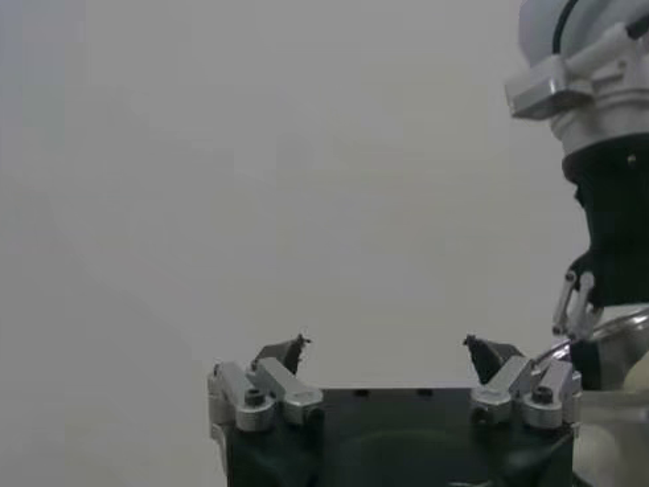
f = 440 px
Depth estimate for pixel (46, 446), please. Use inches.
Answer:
22.9 in from the camera.
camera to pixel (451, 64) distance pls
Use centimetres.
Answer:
Around 64.5 cm.
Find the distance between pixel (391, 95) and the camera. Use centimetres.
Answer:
Somewhere near 63.5 cm.
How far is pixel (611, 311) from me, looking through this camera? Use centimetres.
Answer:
I'd say 60.1 cm.
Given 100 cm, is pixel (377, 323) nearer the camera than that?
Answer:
yes
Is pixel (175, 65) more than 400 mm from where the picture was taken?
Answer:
yes
